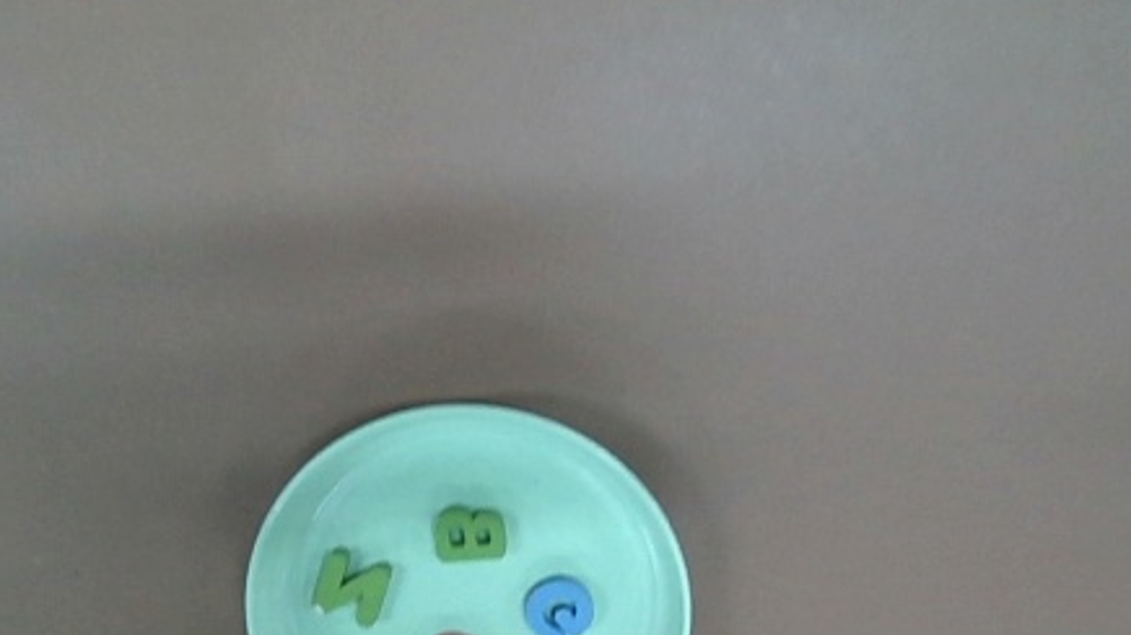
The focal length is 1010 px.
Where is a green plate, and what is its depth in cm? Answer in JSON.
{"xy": [470, 597], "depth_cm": 47.0}
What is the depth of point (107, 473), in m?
0.449
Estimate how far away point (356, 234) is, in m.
0.423
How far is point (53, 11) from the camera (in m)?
0.393
